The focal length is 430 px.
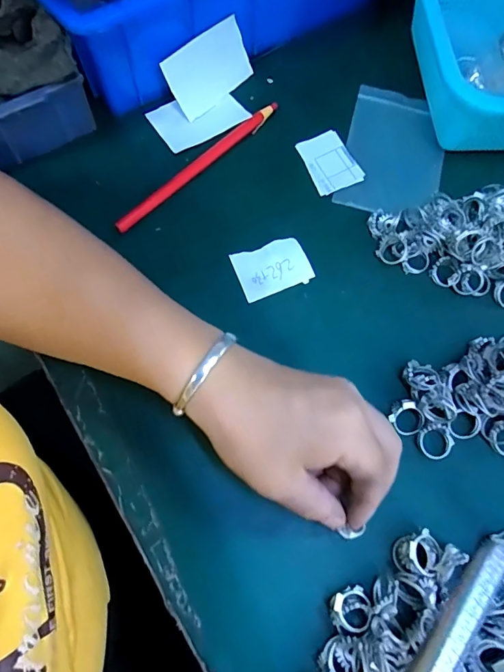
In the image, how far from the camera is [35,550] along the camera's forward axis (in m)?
0.196

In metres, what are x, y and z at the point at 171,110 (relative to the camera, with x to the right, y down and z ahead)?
(-0.067, -0.188, 0.360)

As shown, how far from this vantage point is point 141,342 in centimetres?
22.6

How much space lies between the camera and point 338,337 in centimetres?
30.2

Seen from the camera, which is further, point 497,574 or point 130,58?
point 130,58

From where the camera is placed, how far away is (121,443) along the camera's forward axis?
270 millimetres

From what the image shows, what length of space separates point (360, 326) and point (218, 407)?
14.1 centimetres

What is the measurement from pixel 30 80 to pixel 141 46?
0.081 meters

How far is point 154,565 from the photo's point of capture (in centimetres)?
25.0

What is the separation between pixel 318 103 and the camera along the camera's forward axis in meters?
0.389

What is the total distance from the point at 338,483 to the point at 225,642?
0.351ft

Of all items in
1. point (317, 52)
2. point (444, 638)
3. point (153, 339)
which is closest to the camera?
point (444, 638)

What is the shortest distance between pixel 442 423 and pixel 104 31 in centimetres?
33.3

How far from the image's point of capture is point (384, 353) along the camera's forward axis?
300 mm

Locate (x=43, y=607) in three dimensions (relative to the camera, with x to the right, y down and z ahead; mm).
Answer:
(-92, 120, 192)

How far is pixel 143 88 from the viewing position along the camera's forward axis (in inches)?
13.70

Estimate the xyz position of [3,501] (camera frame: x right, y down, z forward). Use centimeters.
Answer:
(-10.7, 7.1, 18.6)

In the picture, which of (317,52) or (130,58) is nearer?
(130,58)

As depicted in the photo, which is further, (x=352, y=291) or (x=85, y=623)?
(x=352, y=291)

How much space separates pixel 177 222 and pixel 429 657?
0.293 metres

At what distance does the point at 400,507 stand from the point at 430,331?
12.2 centimetres

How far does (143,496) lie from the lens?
0.854 feet

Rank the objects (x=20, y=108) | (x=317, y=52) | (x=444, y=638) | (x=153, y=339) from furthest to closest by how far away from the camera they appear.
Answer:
(x=317, y=52), (x=20, y=108), (x=153, y=339), (x=444, y=638)
